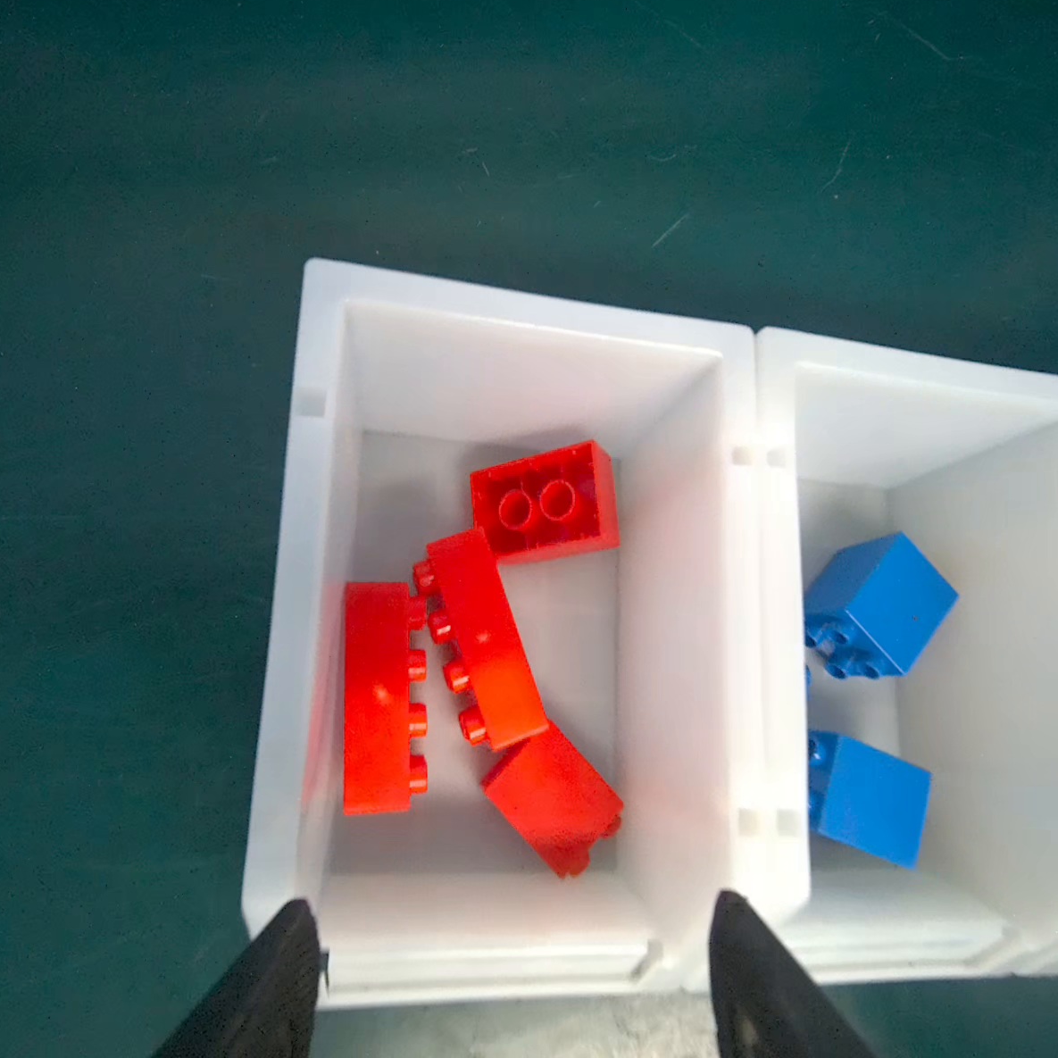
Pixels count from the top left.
At its longest, the red lego at <543, 502> measures roughly 50 mm.
The physical width of the red lego at <543, 502> comes out to 34 mm.
The z-distance from the camera to the blue lego at <876, 605> is 208 mm.
The distance from the camera to the red lego at <543, 502> is 205 mm.
Measured in 3D, the distance from the red lego at <543, 502> to the blue lego at <876, 605> is 120 mm.
